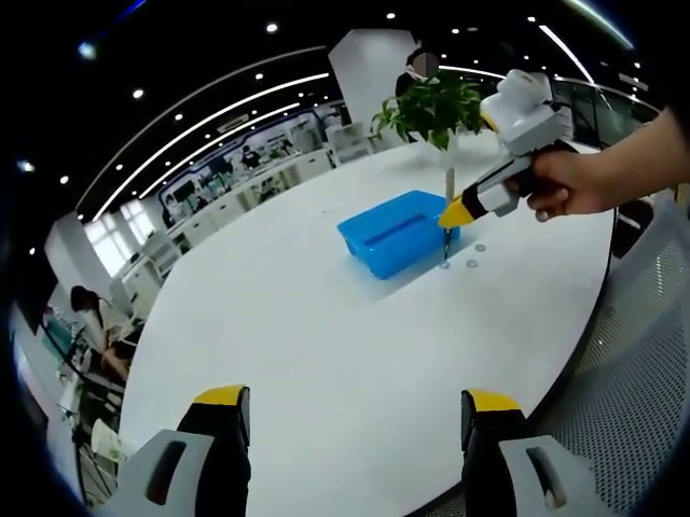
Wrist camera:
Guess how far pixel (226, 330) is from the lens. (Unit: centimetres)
About 32.8cm.
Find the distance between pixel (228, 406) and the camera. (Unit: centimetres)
Pixel (228, 406) sits about 7.5cm away.
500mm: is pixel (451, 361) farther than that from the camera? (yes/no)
No
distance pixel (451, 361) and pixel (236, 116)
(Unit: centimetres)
About 575.5cm apart.
